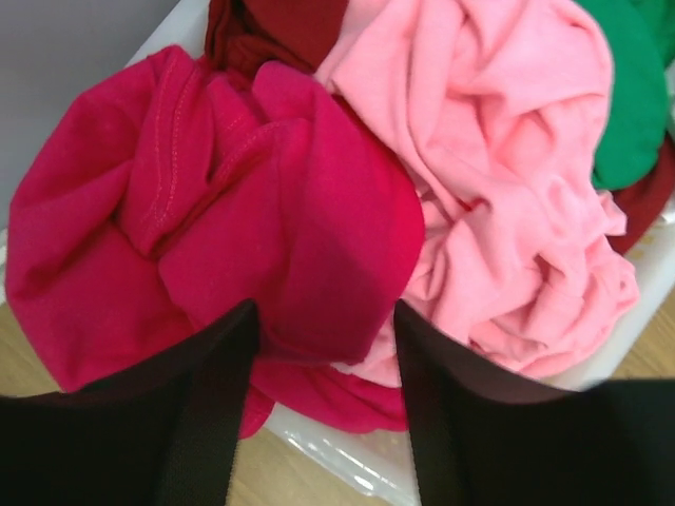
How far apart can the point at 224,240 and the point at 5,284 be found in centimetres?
7.6

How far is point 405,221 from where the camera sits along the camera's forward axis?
0.544 feet

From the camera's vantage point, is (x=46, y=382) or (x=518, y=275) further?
(x=46, y=382)

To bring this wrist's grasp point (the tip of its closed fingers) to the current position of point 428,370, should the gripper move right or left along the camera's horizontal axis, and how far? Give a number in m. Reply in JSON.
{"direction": "right", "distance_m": 0.026}

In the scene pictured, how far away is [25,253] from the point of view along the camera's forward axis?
14.5 cm

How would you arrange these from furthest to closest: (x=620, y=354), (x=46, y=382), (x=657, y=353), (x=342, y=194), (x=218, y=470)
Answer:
1. (x=657, y=353)
2. (x=46, y=382)
3. (x=620, y=354)
4. (x=342, y=194)
5. (x=218, y=470)

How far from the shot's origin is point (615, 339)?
0.669 ft

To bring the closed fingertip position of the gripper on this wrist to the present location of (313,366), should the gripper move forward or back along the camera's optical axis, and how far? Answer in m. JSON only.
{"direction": "forward", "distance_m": 0.028}

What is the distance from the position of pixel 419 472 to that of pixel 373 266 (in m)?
0.072

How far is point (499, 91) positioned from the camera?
0.518 feet

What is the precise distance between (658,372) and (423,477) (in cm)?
33.0

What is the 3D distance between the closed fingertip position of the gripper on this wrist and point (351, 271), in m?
0.018

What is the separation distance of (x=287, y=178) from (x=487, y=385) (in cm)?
10.4

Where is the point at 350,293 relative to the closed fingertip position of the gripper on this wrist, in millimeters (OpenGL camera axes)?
(10, 6, -5)

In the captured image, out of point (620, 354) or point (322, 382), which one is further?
point (620, 354)

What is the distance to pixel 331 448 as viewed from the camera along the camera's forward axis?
0.624 ft

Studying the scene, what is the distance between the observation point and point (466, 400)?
0.213 feet

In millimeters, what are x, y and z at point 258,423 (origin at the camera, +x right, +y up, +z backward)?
(-35, -71, -177)

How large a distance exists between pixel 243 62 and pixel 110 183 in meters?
0.074

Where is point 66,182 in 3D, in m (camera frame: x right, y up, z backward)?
(-0.107, 0.029, -0.159)

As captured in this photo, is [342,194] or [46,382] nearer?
[342,194]

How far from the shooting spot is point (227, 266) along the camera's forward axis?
0.158 meters

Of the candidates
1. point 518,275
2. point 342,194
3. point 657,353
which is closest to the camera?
point 342,194

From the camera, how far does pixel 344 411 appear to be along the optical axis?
0.610 ft

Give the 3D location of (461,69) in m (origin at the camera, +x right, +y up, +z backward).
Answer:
(0.048, 0.076, -0.164)

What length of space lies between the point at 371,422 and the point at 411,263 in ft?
0.264

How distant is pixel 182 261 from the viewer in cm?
16.5
